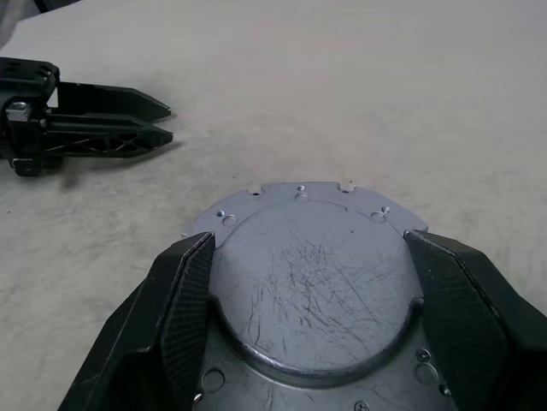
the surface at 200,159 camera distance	21.2 cm
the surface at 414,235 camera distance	9.8 cm
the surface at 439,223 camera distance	15.9 cm
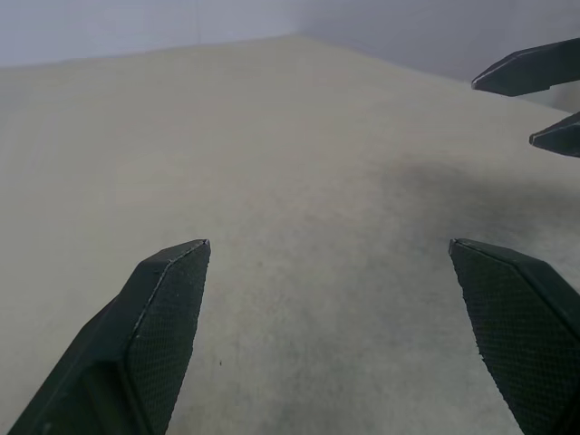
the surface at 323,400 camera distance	15.6 cm
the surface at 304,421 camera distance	15.0 cm
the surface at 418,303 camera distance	19.9 cm
